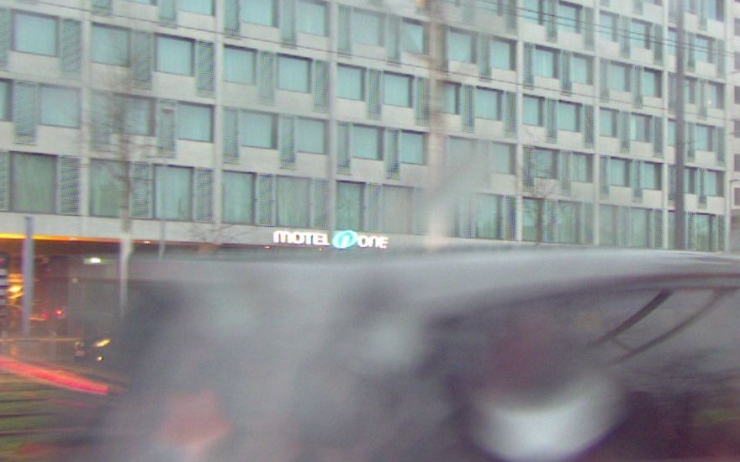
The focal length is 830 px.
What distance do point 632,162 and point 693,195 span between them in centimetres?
570

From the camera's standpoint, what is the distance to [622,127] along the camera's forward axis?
167ft

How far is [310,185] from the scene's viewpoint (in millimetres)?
40818

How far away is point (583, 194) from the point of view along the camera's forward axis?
160 ft

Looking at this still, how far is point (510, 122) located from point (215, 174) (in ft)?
56.7

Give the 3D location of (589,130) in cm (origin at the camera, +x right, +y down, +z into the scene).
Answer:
(1314, -571, 4924)

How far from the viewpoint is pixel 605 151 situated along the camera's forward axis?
50149mm

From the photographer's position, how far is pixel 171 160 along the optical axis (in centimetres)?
3798

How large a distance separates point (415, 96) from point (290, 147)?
34.5 m

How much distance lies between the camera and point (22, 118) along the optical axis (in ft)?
114

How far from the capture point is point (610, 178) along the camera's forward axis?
5001 cm

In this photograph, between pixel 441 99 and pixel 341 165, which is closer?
pixel 441 99

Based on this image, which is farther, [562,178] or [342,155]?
[562,178]

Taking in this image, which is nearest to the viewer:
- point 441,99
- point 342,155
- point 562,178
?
point 441,99

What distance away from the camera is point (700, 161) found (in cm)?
5377

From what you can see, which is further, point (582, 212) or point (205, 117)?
point (582, 212)

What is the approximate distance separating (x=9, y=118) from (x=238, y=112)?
9.76 meters

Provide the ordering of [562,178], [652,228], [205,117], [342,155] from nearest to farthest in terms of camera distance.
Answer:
[205,117] < [342,155] < [562,178] < [652,228]

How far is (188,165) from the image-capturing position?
3823 cm

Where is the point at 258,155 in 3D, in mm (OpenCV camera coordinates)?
(-5195, -3354, 39570)

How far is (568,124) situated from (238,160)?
2065 cm

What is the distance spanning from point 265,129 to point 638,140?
24.4m

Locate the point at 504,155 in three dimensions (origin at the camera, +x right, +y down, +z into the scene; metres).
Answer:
(7.70, -4.05, 46.92)
